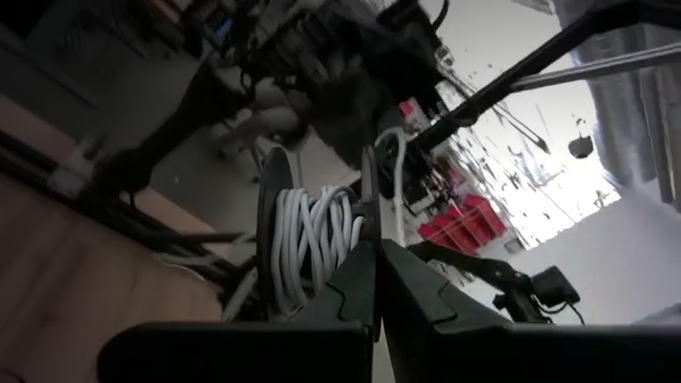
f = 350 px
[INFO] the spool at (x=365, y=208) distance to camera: 0.4 feet
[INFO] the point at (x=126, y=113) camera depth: 7.6 feet
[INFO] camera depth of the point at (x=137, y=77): 8.5 feet
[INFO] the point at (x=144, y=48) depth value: 9.3 feet
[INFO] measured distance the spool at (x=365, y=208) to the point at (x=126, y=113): 8.8 feet
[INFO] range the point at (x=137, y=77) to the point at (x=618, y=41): 12.1 feet
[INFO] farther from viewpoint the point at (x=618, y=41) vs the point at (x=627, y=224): the point at (x=627, y=224)
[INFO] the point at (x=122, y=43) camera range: 8.8 feet
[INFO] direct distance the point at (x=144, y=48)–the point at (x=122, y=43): 0.6 feet
